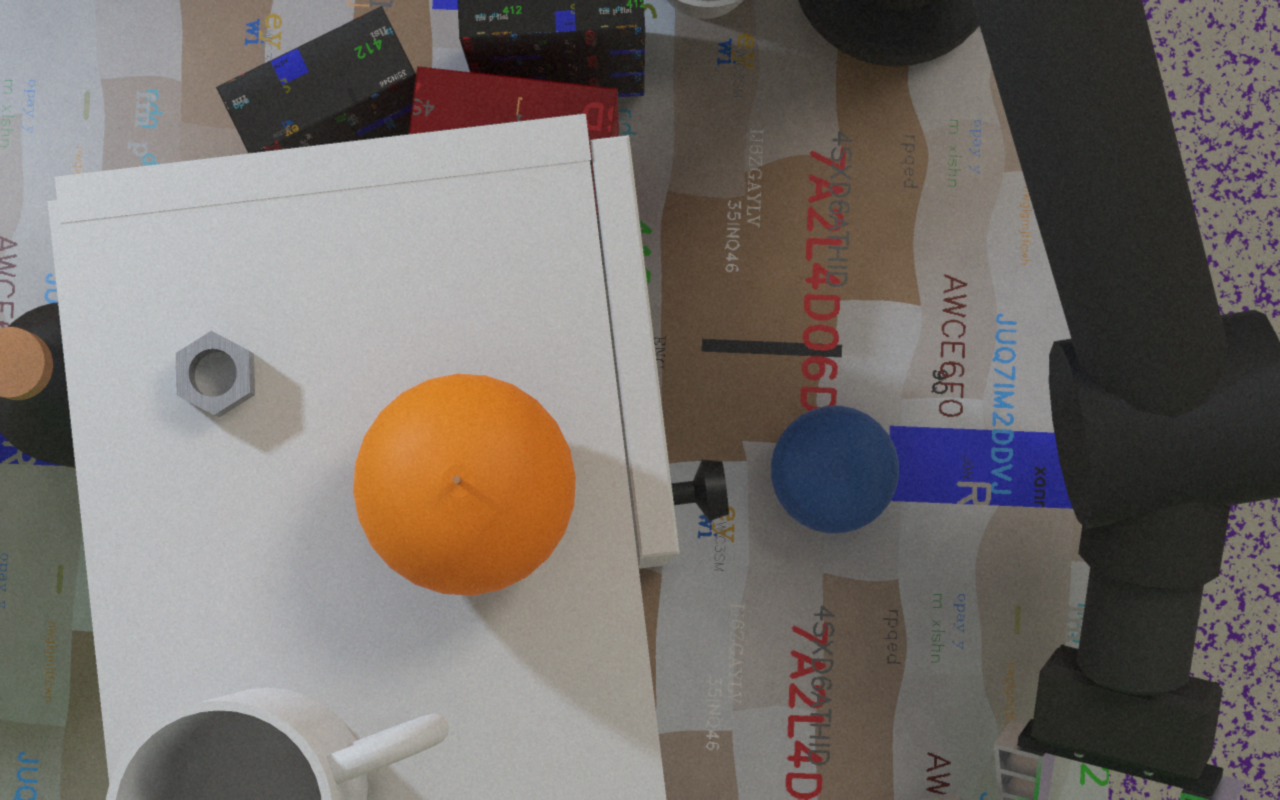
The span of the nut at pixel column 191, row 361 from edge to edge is 3 centimetres.
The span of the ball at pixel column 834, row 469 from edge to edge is 7 centimetres.
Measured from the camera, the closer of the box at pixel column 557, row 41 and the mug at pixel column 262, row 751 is the mug.
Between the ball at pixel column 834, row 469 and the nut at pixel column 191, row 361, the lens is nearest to the nut.
